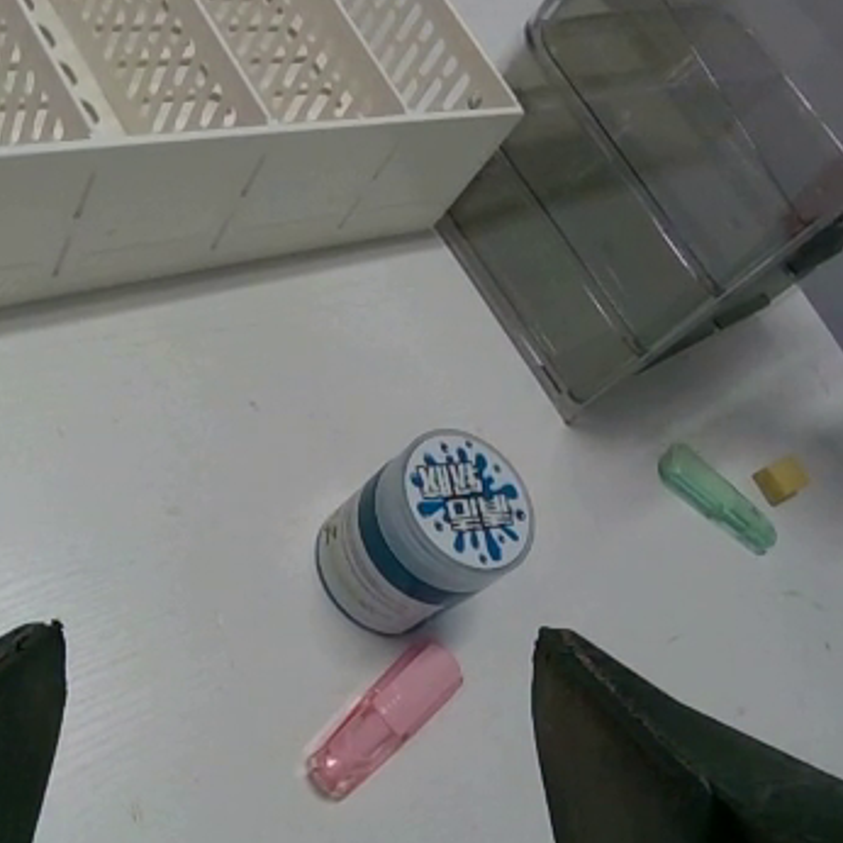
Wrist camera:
| the small yellow block located at x=780, y=481 z distance from camera | 590mm |
| the container located at x=434, y=529 measured length | 91mm |
| the container located at x=434, y=529 observed depth | 360mm |
| the container located at x=434, y=529_width | 60mm |
